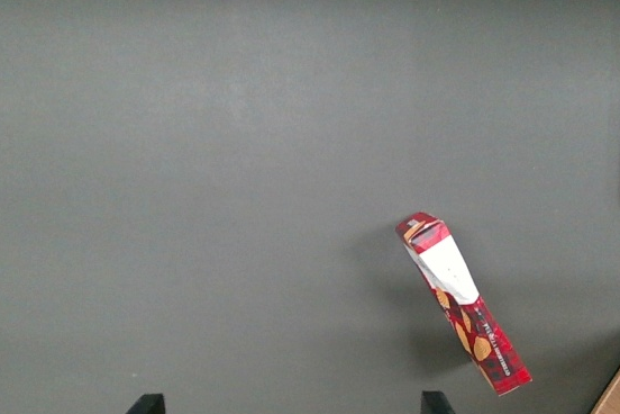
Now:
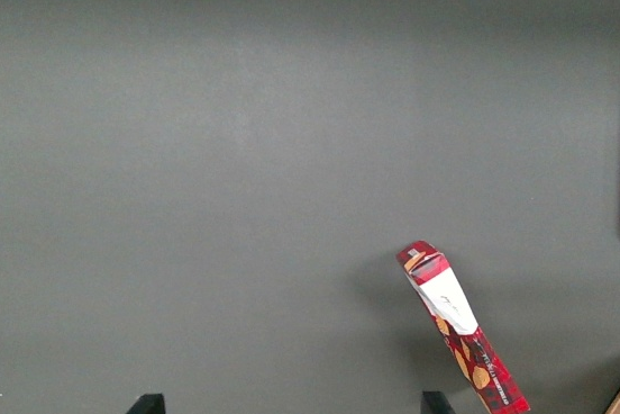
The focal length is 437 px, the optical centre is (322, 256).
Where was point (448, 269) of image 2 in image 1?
[449, 236]
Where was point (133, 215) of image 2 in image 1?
[127, 189]
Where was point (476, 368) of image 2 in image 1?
[477, 339]
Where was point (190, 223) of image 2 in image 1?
[185, 196]
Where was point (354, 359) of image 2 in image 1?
[353, 334]
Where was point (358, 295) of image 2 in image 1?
[357, 268]
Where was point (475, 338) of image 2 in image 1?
[476, 307]
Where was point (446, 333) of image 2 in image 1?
[446, 306]
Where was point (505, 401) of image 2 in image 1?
[507, 371]
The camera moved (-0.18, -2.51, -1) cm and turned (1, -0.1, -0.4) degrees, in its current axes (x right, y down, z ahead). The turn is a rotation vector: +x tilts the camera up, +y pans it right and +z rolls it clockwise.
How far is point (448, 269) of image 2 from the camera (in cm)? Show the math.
Match in image 1: (449, 236)
Lens distortion: small
Without the rotation = (449, 236) rotated by (-1, 0.1, 0.4) degrees = (450, 245)
Disparity in y = 245 − 269 = -24 px
Pixels from centre = 245 − 256 = -11 px
Depth = (focal length × move down − pixels from centre × move ahead) / disparity = (437 × (-2.51) − (-11) × (-1)) / (-24) = (-1096.87 − 11) / (-24) = -1107.87 / (-24) = 46.2 cm
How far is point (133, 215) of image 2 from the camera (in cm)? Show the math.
Match in image 1: (127, 189)
Lens distortion: small
Without the rotation = (127, 189) rotated by (-1, 0.1, 0.4) degrees = (129, 195)
Disparity in y = 195 − 215 = -20 px
Pixels from centre = 195 − 256 = -61 px
Depth = (focal length × move down − pixels from centre × move ahead) / disparity = (437 × (-2.51) − (-61) × (-1)) / (-20) = (-1096.87 − 61) / (-20) = -1157.87 / (-20) = 57.9 cm
